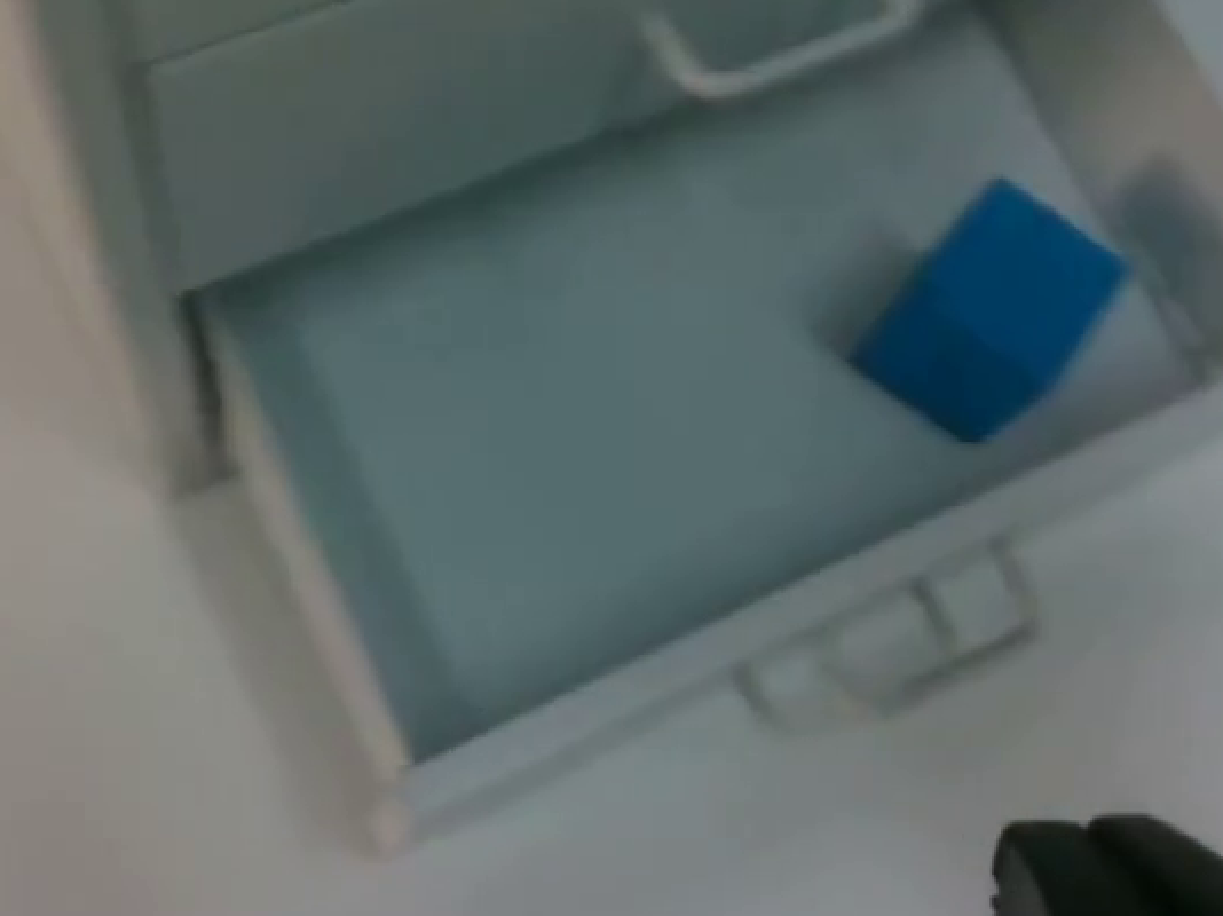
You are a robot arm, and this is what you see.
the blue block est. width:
6.9 cm
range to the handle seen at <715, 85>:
34.4 cm
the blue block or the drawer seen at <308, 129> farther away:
the blue block
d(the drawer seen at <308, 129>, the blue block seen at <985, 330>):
20.7 cm
